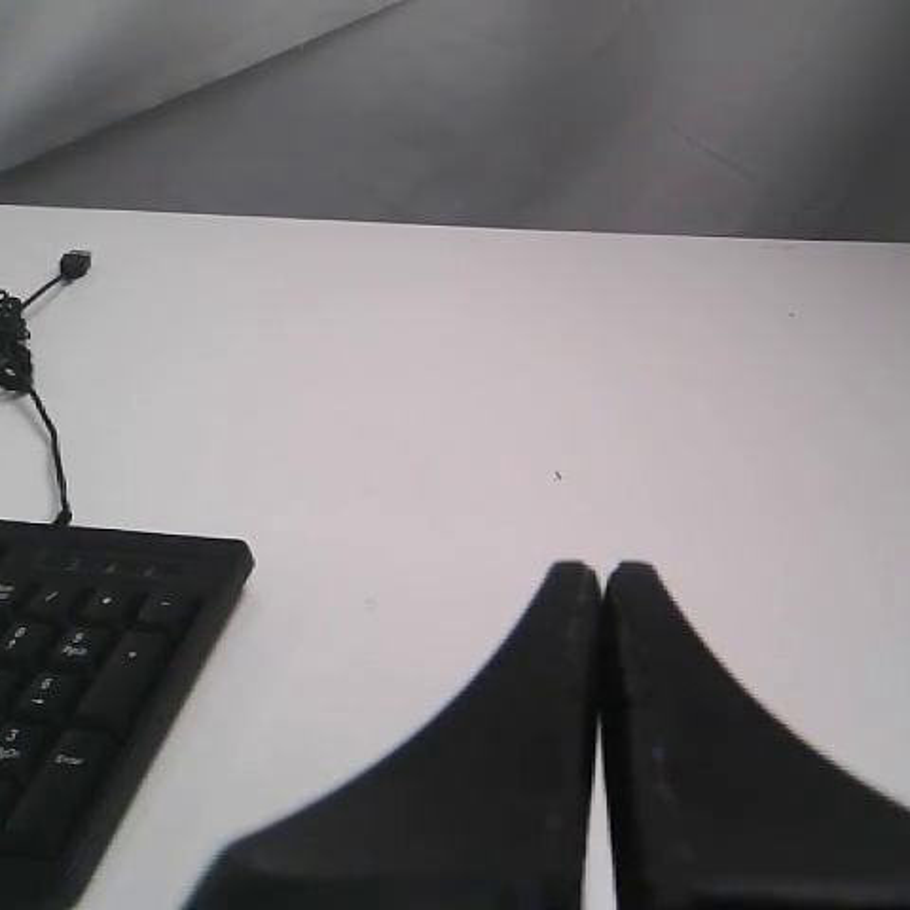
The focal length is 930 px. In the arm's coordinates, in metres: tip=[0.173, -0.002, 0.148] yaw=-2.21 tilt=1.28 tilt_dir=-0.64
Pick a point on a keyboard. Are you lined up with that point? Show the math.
Keyboard: at (80, 664)
Going straight down, the gripper lands: below the picture
Gap right in the picture ≈ -0.158 m
Gap up in the picture ≈ 0.119 m
Picture right, in the arm's axes = (cos(yaw), sin(yaw)) = (cos(-2.21), sin(-2.21)) = (-0.597, -0.803)
Picture up, in the arm's axes = (-sin(yaw), cos(yaw)) = (0.803, -0.597)
Move = gap right × picture right + gap up × picture up = -0.158 × (-0.597, -0.803) + 0.119 × (0.803, -0.597) = (0.190, 0.056) m
Goal = tip + move = (0.173, -0.002) + (0.190, 0.056) = (0.363, 0.054) m
Length of the move = √(0.190² + 0.056²) = 0.198 m
Lined up (within 0.02 m)? 0.198 ≥ 0.02, so no
